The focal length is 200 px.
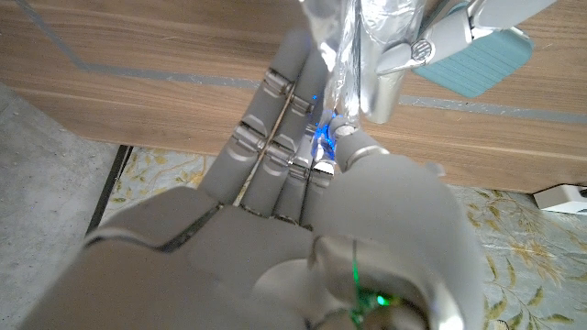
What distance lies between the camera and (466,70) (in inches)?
9.86

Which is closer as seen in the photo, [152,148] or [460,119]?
[460,119]

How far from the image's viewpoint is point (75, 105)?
0.462 metres

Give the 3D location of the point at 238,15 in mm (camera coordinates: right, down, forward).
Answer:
(-77, -191, 269)

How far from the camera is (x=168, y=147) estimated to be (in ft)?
1.883

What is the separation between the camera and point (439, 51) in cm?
14.0

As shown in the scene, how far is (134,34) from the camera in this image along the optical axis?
12.05 inches

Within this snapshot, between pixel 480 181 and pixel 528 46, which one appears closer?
pixel 528 46

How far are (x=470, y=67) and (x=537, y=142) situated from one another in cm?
32.4

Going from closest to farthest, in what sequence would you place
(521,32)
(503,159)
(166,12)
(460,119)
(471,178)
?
(521,32), (166,12), (460,119), (503,159), (471,178)

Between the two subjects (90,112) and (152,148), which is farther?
(152,148)

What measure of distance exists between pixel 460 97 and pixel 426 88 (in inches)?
2.49

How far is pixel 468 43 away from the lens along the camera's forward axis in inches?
5.29

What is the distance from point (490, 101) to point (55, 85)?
81.9cm

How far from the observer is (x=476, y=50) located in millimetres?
231

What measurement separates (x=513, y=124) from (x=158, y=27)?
617 millimetres

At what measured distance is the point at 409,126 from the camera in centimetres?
41.2

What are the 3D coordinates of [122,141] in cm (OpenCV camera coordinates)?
(-49.3, -7.9, 57.4)

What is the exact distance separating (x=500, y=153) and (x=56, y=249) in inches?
44.43

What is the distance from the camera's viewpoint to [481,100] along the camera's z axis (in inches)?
13.41

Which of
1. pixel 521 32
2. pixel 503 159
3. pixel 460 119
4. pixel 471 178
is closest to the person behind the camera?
pixel 521 32

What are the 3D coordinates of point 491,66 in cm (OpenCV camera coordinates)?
(23.2, -11.7, 24.4)

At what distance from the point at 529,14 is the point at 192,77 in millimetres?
411
